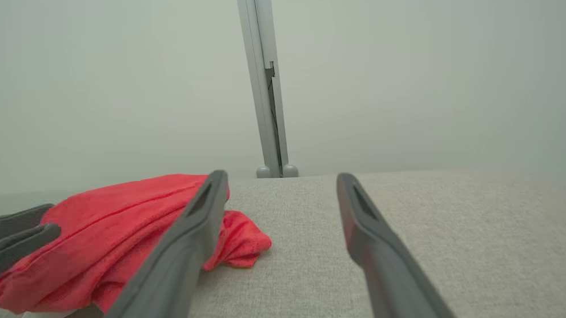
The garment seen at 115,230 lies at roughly 190 mm from the camera.
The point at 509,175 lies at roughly 368 mm from the camera.
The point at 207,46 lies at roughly 619 mm from the camera.
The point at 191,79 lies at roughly 654 mm from the camera.
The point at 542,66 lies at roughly 545 mm from the camera.
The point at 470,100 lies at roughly 595 mm from the camera.
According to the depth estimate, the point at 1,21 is 643 mm from the camera.
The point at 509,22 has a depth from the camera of 522 mm.
